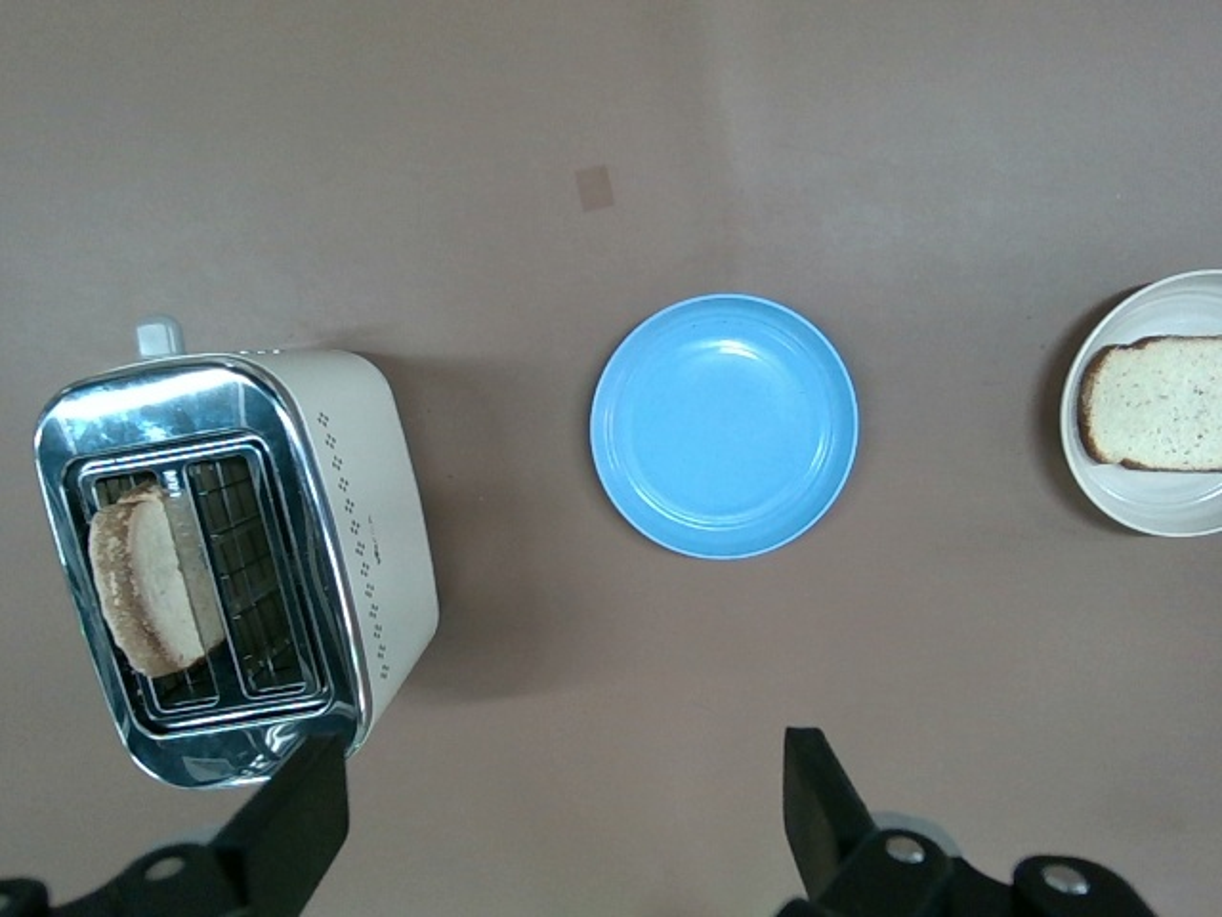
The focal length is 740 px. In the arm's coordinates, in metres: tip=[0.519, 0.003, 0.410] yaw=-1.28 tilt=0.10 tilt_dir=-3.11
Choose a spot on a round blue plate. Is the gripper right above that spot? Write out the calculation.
Round blue plate: at (722, 419)
Going straight down, the gripper lands at: (617, 450)
Gap right in the picture ≈ 0.081 m
Gap up in the picture ≈ 0.022 m
Picture right, in the arm's axes = (cos(yaw), sin(yaw)) = (cos(-1.28), sin(-1.28)) = (0.287, -0.958)
Picture up, in the arm's axes = (-sin(yaw), cos(yaw)) = (0.958, 0.287)
Move = gap right * picture right + gap up * picture up = 0.081 * (0.287, -0.958) + 0.022 * (0.958, 0.287) = (0.044, -0.071) m
Target = tip + move = (0.519, 0.003) + (0.044, -0.071) = (0.563, -0.068) m
Length of the move = sqrt(0.044^2 + (-0.071)^2) = 0.084 m
Lined up (within 0.02 m)? 0.084 >= 0.02, so no
